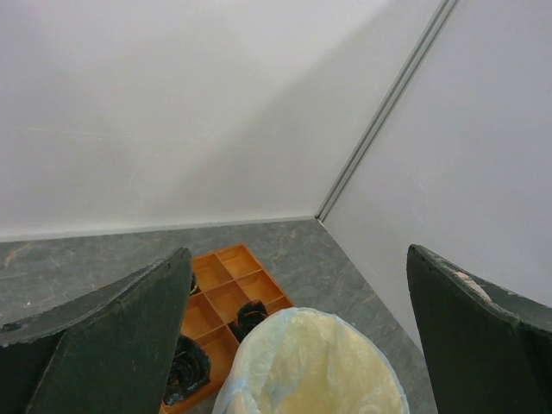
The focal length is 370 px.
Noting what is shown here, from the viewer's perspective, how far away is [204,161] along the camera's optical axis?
883 millimetres

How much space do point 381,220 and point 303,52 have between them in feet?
1.713

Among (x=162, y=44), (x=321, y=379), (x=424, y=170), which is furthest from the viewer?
(x=424, y=170)

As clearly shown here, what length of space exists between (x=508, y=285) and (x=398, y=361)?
1.025 ft

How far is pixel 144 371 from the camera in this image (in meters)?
0.106

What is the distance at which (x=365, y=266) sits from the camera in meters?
1.112

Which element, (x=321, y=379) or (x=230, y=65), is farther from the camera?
(x=230, y=65)

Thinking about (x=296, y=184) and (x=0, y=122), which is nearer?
(x=0, y=122)

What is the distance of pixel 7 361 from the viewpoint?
0.059 m

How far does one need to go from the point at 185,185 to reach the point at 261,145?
8.27 inches

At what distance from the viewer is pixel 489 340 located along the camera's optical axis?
3.16 inches

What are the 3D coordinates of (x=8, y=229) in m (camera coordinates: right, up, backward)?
(-0.519, -0.044, -0.756)

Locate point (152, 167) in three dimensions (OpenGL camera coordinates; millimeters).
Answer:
(-266, 85, -826)

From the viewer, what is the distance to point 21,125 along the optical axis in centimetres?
64.9

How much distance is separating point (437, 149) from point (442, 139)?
2.8 cm

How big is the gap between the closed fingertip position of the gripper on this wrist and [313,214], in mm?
1095

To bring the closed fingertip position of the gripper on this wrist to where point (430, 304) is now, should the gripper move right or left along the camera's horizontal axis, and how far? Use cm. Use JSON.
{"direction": "right", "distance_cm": 4.1}

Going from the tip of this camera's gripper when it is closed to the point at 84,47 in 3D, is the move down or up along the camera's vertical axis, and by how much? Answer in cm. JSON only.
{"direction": "up", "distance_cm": 27.3}

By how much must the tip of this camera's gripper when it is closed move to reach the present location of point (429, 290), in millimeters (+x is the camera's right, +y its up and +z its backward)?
(41, -8, 31)

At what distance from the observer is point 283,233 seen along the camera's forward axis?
1097mm

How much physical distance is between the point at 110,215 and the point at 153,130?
22.8 centimetres

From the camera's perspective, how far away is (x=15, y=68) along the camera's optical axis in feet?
1.939

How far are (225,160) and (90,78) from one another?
0.341m

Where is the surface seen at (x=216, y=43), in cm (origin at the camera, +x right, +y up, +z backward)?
(-11.0, 30.7, -70.9)

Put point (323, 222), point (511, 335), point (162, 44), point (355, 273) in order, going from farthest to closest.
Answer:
point (323, 222) → point (355, 273) → point (162, 44) → point (511, 335)

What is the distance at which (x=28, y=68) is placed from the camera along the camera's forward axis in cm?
59.9

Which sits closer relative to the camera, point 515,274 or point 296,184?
point 515,274
